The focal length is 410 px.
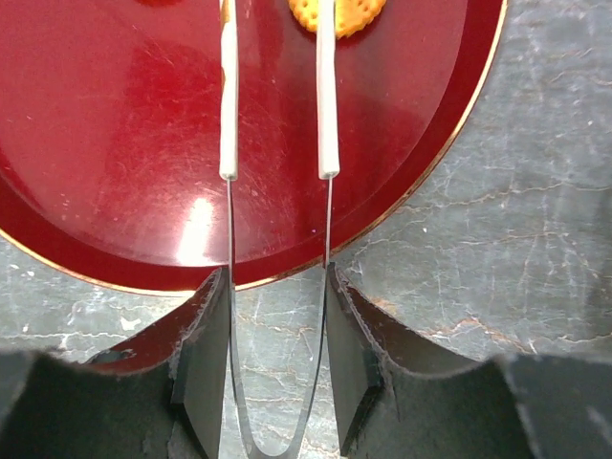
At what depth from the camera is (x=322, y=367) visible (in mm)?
219

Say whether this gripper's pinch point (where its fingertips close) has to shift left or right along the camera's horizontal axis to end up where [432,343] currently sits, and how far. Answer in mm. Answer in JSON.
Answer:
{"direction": "right", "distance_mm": 35}

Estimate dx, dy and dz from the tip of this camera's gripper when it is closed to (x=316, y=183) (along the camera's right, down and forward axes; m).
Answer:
(0.015, -0.041, 0.061)

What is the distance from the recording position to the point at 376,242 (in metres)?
0.21

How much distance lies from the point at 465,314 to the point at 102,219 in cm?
19.7

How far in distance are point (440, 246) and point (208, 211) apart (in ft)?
0.39

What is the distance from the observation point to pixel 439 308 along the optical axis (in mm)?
213

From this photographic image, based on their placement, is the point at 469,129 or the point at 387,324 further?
the point at 469,129

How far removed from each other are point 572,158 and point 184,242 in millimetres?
198

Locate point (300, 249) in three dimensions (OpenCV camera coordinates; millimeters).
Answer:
(-3, 10, 205)

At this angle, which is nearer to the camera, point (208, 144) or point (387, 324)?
point (387, 324)

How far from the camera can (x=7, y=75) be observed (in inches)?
8.57

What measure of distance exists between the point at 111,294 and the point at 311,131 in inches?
5.54

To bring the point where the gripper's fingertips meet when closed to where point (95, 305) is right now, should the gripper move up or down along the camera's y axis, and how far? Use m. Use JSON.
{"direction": "down", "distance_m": 0.025}

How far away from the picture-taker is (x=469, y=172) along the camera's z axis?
20.9 centimetres

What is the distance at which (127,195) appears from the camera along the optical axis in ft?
0.71

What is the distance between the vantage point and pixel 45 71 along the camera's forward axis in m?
0.22

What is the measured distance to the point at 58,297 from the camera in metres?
0.23

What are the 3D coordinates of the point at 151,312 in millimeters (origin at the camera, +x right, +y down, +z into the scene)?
(-85, 46, 223)

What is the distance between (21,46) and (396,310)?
0.25 meters

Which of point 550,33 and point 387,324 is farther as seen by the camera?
point 550,33

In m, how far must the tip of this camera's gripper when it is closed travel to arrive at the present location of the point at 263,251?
0.07

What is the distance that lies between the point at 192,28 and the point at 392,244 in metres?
0.15

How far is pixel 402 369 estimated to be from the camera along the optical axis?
0.06 meters

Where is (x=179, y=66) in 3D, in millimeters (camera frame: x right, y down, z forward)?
(-66, -85, 212)
